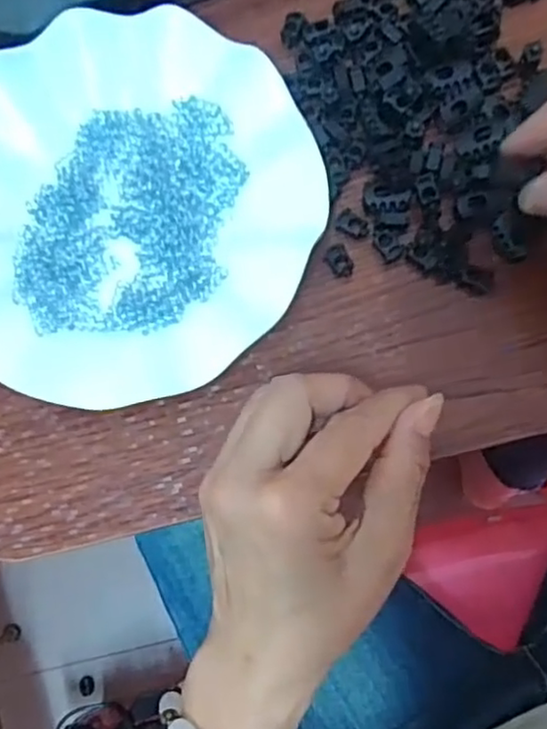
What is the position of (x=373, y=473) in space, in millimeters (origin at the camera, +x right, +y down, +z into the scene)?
(37, 42, 243)

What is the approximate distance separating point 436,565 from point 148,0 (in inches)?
16.24

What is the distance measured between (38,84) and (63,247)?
82 mm

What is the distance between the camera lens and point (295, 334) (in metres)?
0.31

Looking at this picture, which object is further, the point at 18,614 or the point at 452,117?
the point at 18,614

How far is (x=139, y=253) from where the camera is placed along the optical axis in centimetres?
31.5

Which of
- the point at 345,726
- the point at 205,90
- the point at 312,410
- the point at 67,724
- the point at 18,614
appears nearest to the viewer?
the point at 312,410

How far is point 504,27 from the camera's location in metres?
0.33

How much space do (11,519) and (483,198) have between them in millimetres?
263

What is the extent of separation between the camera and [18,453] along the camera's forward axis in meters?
0.30

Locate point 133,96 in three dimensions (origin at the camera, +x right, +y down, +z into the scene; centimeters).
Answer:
(-6.8, -12.8, 33.3)

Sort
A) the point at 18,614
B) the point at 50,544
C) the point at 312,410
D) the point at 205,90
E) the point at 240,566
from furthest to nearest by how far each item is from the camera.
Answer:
1. the point at 18,614
2. the point at 205,90
3. the point at 50,544
4. the point at 312,410
5. the point at 240,566

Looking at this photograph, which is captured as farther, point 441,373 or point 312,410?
point 441,373

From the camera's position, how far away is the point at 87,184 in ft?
1.06

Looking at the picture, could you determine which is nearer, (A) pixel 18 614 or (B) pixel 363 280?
(B) pixel 363 280

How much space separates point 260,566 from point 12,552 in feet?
0.46

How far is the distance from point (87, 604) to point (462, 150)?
68.5 centimetres

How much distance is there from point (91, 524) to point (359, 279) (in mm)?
170

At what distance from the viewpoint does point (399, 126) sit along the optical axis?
1.047 feet

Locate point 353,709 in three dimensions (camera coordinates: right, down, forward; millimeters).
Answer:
(48, 208, 374)

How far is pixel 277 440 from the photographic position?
0.774 ft

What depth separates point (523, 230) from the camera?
1.001 feet

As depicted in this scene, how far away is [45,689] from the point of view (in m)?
0.74
